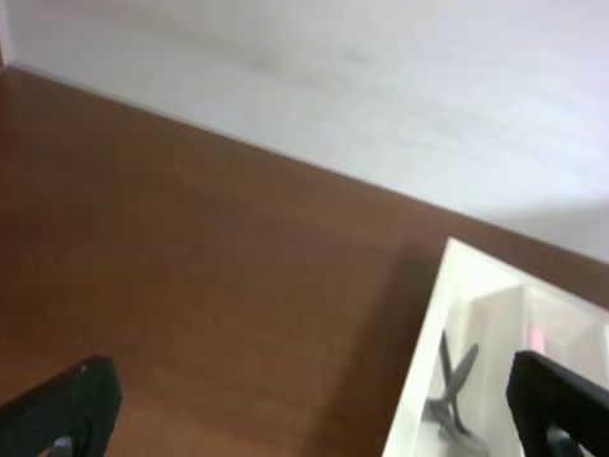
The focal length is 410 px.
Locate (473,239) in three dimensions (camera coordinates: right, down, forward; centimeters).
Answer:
(24.1, 1.5, 57.8)

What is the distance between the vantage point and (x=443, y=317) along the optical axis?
375 millimetres

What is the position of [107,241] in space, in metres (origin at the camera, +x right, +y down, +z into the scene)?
(-0.196, 0.013, 0.414)

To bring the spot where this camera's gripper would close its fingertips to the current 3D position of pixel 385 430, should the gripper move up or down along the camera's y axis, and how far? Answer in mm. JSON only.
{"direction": "down", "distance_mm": 129}

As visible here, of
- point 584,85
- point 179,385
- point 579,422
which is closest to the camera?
point 579,422

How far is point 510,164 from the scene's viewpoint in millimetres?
572

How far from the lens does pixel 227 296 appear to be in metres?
0.396

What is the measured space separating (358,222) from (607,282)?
14.81 inches

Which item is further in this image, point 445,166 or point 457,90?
point 445,166

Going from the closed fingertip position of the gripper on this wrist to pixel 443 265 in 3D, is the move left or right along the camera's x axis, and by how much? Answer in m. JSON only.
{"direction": "right", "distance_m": 0.147}

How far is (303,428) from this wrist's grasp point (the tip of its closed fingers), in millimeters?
250

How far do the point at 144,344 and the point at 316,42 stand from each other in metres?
0.419

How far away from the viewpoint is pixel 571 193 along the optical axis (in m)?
0.576

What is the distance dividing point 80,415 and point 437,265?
478 mm

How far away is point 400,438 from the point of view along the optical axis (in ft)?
0.931

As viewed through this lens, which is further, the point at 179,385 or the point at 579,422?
the point at 179,385

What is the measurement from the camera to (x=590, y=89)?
500 millimetres

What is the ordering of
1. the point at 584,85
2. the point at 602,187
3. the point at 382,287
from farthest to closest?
the point at 602,187 > the point at 584,85 > the point at 382,287

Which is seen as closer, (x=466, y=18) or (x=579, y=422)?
(x=579, y=422)

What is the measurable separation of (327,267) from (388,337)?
10.3 centimetres

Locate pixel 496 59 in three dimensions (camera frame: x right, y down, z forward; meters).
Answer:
(0.240, -0.212, 0.504)

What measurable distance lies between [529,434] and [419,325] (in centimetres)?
35.2

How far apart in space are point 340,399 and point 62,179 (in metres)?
0.383

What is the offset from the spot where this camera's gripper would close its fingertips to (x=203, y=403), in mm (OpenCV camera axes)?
(-78, 98, 217)

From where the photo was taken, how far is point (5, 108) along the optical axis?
55.2cm

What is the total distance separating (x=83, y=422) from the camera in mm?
83

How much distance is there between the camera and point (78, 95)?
2.034 feet
